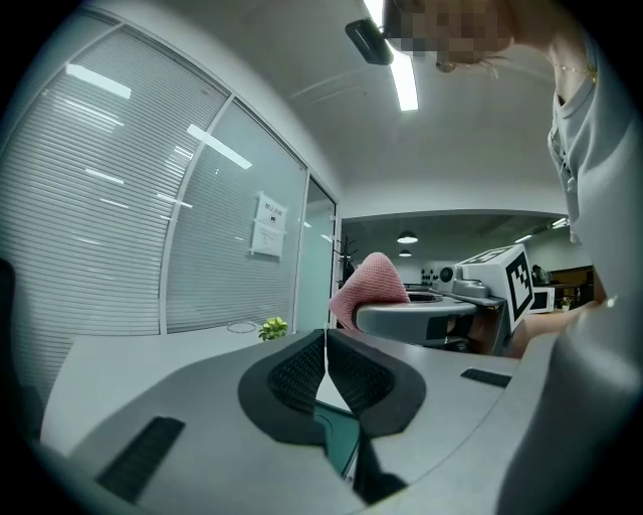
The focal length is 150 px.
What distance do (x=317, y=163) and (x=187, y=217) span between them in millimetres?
1719

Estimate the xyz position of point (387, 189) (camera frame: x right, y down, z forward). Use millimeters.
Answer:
(1085, -1093, 2256)

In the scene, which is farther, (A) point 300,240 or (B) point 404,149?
(B) point 404,149

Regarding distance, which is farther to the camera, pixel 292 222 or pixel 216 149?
pixel 292 222

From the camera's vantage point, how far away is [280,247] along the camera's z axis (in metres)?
1.27

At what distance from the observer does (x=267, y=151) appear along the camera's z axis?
1090mm

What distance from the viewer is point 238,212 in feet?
2.99

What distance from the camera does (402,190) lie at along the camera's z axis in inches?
84.47

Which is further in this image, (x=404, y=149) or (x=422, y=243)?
(x=422, y=243)

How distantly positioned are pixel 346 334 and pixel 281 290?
4.162ft

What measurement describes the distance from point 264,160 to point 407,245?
3673 millimetres

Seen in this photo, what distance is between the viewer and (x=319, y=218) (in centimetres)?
204.2

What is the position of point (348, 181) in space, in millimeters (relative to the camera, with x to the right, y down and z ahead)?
(495, -1368, 2589)

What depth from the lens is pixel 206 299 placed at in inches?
28.51

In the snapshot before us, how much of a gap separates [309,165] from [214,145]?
1161 mm

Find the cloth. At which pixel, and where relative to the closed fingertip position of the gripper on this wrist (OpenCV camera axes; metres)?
[369,284], offset (0.033, -0.030, 0.013)

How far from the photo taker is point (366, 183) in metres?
2.43

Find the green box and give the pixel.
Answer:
[337, 443]

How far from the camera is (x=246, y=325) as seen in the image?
855 mm
